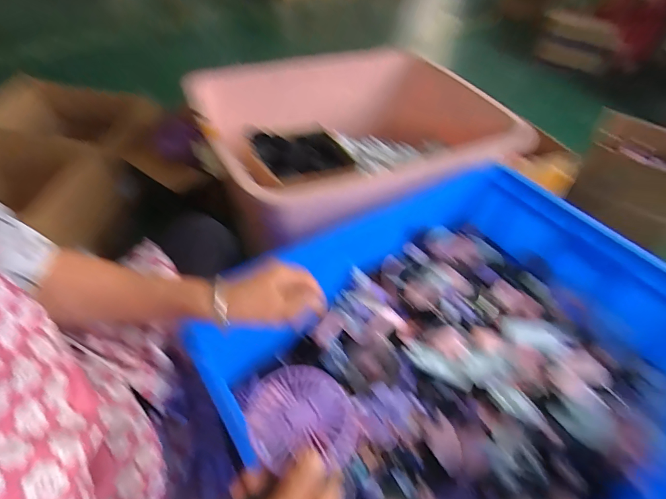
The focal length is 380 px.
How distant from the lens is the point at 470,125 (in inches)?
36.20

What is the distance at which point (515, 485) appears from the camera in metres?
0.536

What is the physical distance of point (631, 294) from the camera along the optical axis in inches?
26.56

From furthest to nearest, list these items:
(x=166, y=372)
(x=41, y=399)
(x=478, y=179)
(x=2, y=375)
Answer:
(x=478, y=179)
(x=166, y=372)
(x=41, y=399)
(x=2, y=375)

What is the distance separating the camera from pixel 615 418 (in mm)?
587

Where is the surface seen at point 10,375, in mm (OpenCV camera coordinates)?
(-191, 74, 222)

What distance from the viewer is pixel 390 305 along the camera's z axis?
2.331 feet

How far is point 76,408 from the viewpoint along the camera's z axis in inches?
10.85

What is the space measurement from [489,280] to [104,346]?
2.115 ft

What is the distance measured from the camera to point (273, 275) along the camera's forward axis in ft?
1.281

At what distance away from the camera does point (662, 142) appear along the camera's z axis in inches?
46.57

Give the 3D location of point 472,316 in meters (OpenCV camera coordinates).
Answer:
(0.255, 0.122, 0.686)

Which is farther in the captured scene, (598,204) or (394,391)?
(598,204)

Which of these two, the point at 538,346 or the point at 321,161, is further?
the point at 321,161

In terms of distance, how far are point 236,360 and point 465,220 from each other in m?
0.585

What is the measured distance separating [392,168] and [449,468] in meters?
0.669

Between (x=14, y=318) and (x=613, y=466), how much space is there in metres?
0.715

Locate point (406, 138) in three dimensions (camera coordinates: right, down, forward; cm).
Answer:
(20.0, -30.2, 102.1)

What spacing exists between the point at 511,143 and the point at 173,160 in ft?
2.860

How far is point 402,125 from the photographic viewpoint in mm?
1006

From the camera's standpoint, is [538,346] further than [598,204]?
No

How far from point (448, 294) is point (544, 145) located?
0.715m

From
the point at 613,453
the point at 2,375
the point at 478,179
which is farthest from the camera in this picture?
the point at 478,179
